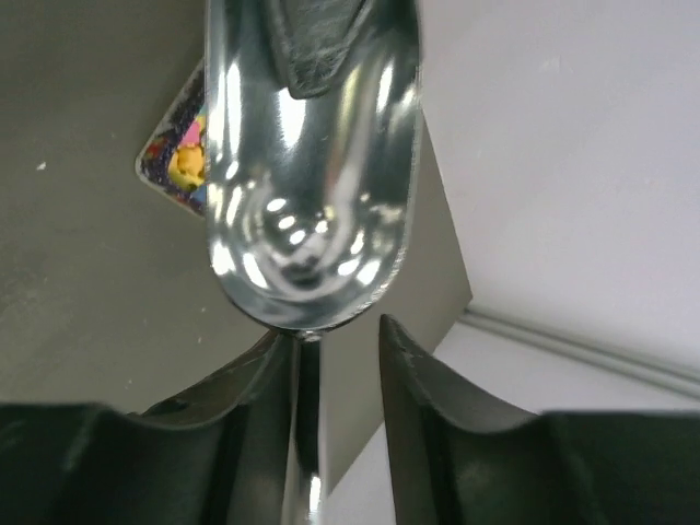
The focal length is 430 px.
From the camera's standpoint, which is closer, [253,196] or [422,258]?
[253,196]

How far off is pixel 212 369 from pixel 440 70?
0.425m

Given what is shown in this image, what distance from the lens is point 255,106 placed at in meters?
0.110

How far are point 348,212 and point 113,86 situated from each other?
279 mm

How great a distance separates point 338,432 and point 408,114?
526 mm

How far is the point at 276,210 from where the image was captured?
11.3 cm

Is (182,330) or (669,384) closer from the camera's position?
(182,330)

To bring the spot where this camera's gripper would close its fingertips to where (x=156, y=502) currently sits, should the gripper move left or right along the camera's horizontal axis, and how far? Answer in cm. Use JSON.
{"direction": "left", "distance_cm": 1.8}

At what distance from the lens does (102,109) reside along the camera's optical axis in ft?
1.001

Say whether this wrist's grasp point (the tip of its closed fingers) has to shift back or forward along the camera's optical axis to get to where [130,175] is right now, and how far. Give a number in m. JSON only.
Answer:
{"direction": "forward", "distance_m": 0.179}

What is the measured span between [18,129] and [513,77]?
451 millimetres

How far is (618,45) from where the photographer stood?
38.3 centimetres

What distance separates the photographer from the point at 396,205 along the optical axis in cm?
12.3

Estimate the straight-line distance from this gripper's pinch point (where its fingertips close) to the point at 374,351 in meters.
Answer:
0.453

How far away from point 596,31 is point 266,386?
45.2 cm

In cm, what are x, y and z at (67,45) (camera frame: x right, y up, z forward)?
(-18.9, 14.8, 28.4)

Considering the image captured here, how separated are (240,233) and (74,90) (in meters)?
0.266

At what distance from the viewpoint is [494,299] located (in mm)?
734

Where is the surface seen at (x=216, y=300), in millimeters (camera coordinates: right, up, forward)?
(-126, -32, 402)

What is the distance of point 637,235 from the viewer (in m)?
0.492

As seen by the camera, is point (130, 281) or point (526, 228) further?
point (526, 228)

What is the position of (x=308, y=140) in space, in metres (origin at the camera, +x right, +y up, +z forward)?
(-0.011, 0.034, 0.115)

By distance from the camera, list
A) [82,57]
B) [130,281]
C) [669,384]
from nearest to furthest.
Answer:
[82,57]
[130,281]
[669,384]

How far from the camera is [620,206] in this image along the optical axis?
48.2cm

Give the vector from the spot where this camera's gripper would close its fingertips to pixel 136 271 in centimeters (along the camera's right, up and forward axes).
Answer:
(-16.9, 1.6, 19.5)

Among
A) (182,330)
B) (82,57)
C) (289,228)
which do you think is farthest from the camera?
(182,330)

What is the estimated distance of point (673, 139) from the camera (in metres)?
0.405
